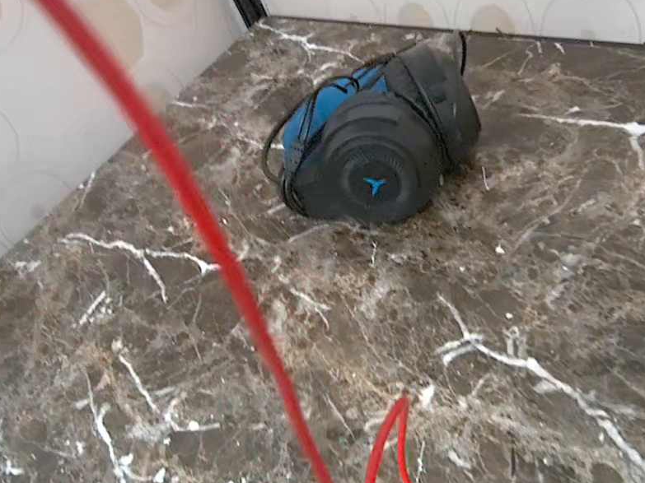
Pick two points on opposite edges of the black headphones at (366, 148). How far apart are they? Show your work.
Actual span ~ 17.4 cm
Endpoints: (277, 184), (474, 106)
Apparent span = sqrt((474 - 277)**2 + (184 - 106)**2) = 212 px
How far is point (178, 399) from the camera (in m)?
0.45
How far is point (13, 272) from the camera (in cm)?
66.4
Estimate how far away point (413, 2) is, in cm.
69.1
